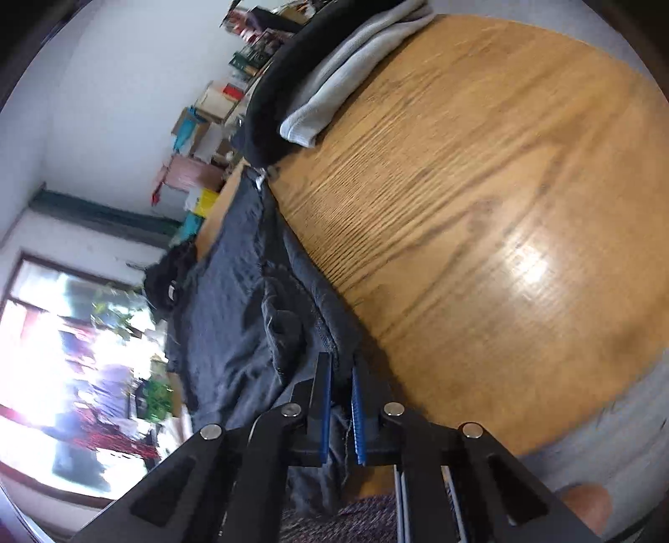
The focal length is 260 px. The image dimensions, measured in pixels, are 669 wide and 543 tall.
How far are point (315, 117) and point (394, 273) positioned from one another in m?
0.234

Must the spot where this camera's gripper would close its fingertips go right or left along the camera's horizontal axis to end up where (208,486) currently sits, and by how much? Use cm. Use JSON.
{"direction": "left", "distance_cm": 3.4}

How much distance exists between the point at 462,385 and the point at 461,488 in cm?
6.9

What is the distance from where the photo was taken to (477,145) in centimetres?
13.3

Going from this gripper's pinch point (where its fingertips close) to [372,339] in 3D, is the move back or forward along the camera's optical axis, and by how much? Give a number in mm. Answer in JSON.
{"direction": "forward", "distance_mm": 34}

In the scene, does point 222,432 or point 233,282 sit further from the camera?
point 233,282

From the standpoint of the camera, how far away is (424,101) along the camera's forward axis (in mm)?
174

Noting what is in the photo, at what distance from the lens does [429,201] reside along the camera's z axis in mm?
154

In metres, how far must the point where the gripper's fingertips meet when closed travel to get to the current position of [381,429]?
0.057

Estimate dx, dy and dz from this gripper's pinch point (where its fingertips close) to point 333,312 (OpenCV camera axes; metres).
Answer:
(-0.003, -0.023, 0.046)

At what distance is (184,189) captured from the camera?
2.197 m

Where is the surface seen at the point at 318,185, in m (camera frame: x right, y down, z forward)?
(-0.019, -0.115, 0.260)

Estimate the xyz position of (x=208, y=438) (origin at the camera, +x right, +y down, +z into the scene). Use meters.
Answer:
(-0.039, 0.045, 0.063)

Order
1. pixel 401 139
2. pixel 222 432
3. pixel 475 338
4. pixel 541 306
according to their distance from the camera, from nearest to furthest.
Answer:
1. pixel 222 432
2. pixel 541 306
3. pixel 475 338
4. pixel 401 139

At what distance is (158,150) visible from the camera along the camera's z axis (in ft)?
6.221

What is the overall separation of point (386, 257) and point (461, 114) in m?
0.131

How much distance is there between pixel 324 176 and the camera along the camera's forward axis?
0.838 feet

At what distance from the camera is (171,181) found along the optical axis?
2.087 metres

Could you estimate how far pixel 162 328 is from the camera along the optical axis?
29.67 inches

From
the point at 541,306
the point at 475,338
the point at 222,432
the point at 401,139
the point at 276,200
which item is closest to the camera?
the point at 222,432

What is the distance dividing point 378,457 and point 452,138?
0.195 m

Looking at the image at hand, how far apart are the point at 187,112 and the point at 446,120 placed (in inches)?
98.21

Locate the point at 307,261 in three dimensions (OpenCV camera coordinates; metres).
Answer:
(-0.026, -0.027, 0.226)

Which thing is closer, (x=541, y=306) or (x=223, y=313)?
(x=541, y=306)

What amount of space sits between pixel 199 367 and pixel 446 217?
43.5cm

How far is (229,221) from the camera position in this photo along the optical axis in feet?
1.417
